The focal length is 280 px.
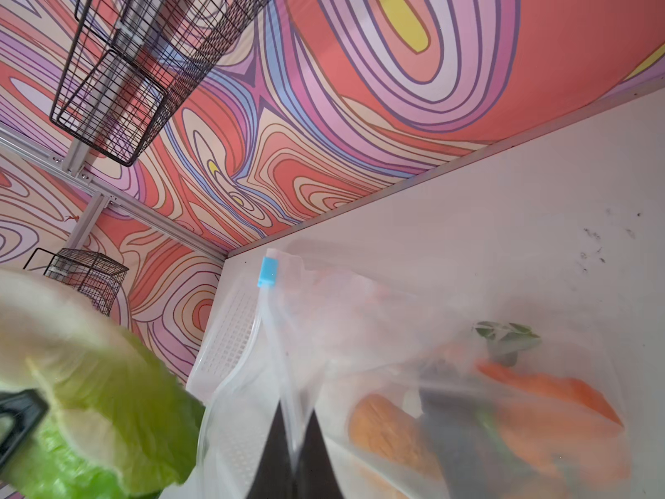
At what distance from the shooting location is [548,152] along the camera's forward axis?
0.419 m

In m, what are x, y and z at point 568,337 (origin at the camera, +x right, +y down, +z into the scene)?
(0.237, 0.084, 0.321)

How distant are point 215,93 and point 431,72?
1.138 feet

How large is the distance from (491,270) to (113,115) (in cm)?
64.9

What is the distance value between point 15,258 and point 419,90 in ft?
2.790

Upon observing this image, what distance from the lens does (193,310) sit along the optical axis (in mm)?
810

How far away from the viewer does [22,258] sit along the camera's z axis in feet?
1.721

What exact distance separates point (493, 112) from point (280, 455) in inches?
20.43

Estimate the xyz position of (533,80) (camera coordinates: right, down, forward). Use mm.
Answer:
(264, -212, 414)

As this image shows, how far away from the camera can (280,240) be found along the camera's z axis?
28.81 inches

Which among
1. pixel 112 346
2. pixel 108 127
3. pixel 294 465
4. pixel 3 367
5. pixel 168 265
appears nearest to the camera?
pixel 294 465

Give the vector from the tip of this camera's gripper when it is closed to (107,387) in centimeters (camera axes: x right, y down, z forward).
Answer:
(-12.1, 2.8, 5.8)

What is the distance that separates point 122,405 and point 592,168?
0.520 m

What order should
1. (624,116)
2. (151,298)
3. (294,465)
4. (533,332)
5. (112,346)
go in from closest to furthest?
(294,465) < (112,346) < (533,332) < (624,116) < (151,298)

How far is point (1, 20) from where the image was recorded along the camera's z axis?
1.226 feet

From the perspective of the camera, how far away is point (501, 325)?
1.178 feet

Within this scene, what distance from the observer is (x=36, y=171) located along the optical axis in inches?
22.48

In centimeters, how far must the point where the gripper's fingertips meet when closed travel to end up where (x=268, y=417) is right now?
46.0

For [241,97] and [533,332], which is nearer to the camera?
[533,332]

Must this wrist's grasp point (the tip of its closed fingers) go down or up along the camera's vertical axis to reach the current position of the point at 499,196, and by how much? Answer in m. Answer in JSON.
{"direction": "up", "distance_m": 0.120}

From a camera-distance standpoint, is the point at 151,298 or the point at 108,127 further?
the point at 151,298

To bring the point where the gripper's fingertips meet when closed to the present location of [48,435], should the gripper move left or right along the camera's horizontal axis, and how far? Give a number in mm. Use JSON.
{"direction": "left", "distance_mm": 143}

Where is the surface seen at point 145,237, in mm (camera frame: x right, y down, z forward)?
(-540, -32, 740)

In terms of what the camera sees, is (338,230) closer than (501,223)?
No

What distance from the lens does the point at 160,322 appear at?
2.387 ft

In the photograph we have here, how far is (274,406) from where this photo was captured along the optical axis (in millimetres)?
487

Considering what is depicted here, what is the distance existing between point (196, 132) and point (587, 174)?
24.12 inches
